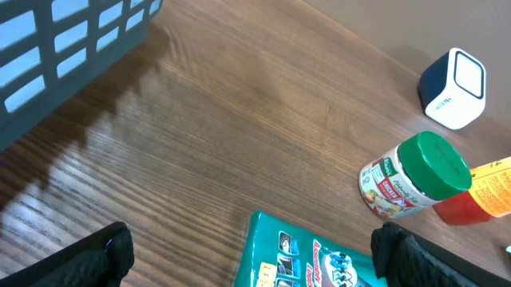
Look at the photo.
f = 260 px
* **the jar located at (417, 175) width:** 64 mm
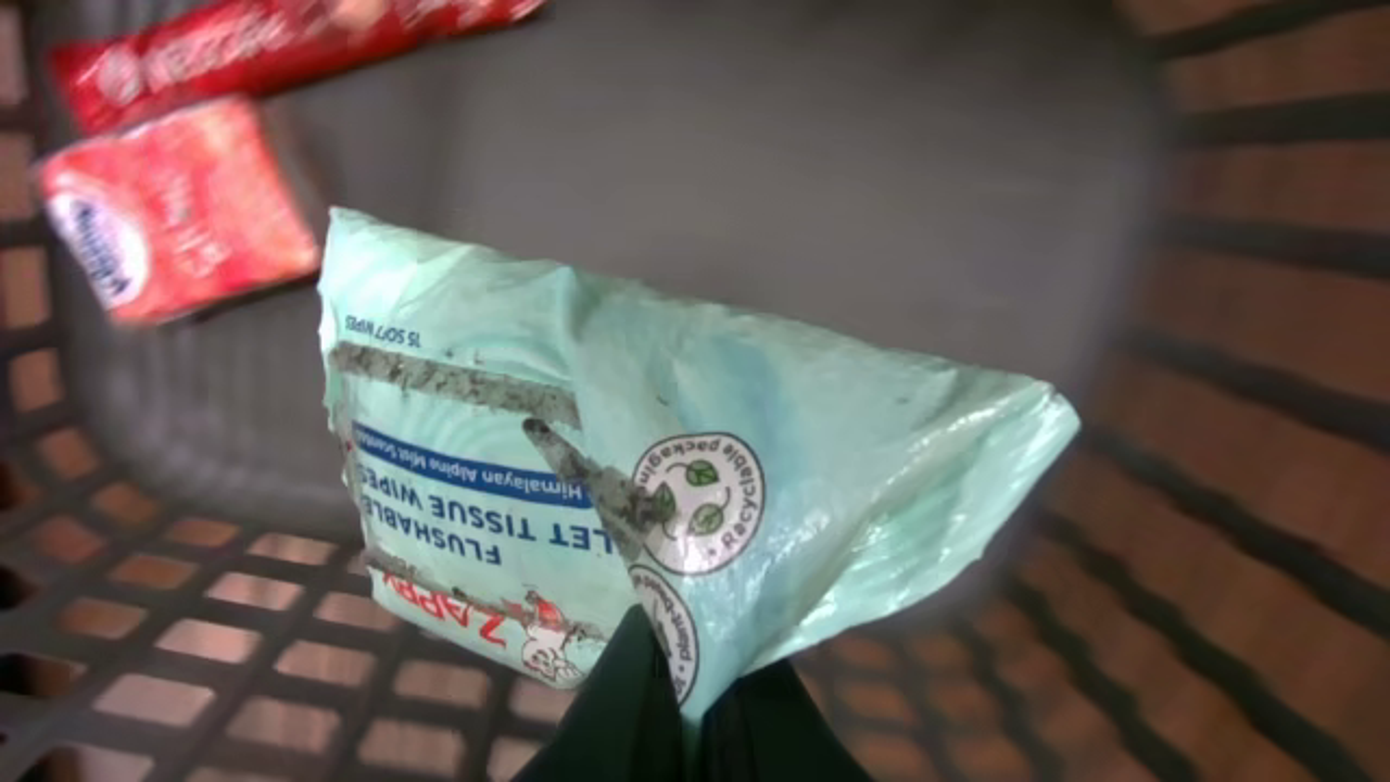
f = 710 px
* **the red-and-white packet located at (170, 203) width:** 72 mm
